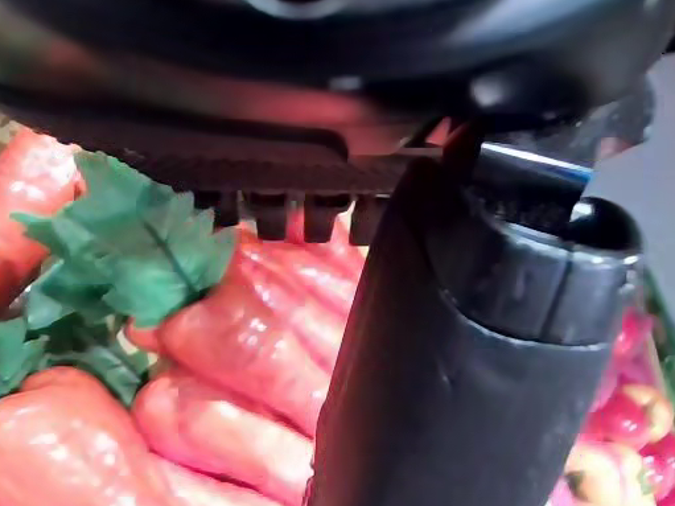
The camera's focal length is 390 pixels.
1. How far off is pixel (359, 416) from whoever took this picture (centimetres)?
Roughly 5.9 cm
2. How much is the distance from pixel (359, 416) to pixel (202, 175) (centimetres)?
Roughly 4.9 cm
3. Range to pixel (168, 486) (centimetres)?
Roughly 13.2 cm
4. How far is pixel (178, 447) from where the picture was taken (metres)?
Roughly 0.138 m
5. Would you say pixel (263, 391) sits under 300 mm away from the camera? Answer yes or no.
Yes
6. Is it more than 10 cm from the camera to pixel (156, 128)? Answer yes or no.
No
